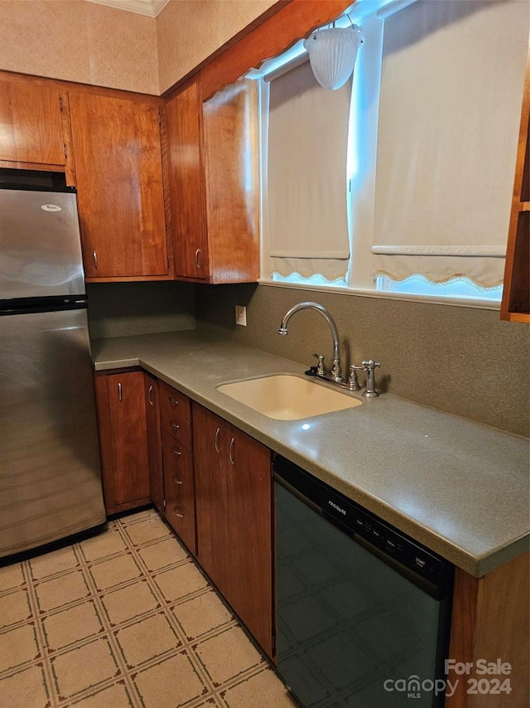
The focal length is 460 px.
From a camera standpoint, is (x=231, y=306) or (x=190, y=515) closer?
(x=190, y=515)

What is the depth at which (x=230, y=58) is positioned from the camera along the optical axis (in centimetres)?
195

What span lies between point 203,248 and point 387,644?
1.88m

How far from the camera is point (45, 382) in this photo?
2.11 metres

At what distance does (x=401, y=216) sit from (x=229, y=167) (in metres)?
1.04

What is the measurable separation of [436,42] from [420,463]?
50.9 inches

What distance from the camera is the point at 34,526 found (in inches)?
87.6

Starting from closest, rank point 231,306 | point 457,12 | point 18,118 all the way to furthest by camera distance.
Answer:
point 457,12 < point 18,118 < point 231,306

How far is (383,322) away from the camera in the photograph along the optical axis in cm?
176

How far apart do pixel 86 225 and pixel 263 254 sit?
0.95 m

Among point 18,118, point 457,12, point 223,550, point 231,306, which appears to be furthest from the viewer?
point 231,306

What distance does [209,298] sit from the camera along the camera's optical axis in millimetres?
3027

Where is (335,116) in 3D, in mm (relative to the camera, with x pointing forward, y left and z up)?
(1887, -290, 971)

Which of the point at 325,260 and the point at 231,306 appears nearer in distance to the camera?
the point at 325,260

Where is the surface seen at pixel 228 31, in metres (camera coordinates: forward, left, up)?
(1.86, 0.15, 1.30)

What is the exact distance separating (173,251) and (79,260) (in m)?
0.69

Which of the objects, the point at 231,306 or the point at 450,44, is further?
the point at 231,306

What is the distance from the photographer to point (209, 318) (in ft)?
10.1

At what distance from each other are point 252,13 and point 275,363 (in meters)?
1.41

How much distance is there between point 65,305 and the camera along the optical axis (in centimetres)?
210

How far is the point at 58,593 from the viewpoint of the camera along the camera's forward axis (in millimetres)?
2033

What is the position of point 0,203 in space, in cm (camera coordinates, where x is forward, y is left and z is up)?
(190, 109, 62)

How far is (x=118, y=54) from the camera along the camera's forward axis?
2.39 metres
